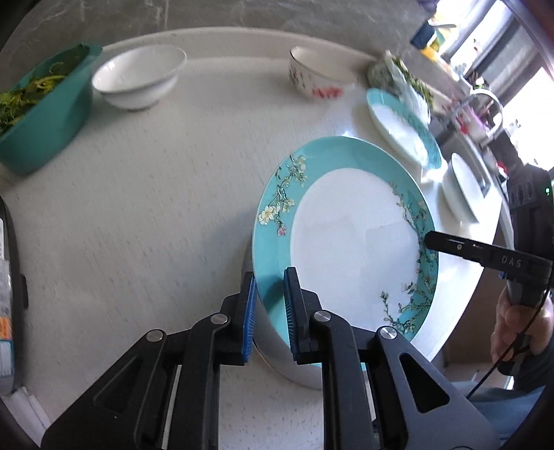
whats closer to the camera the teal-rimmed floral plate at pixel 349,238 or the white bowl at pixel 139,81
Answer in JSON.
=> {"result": "teal-rimmed floral plate"}
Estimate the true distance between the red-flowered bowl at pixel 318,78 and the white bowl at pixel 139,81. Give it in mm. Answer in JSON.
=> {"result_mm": 271}
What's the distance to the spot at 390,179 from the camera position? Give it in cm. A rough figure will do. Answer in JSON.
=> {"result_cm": 20}
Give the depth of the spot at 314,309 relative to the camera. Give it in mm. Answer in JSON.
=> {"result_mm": 85}
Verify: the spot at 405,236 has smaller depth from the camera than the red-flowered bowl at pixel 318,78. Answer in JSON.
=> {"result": true}
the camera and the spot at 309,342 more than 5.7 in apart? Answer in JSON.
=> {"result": false}
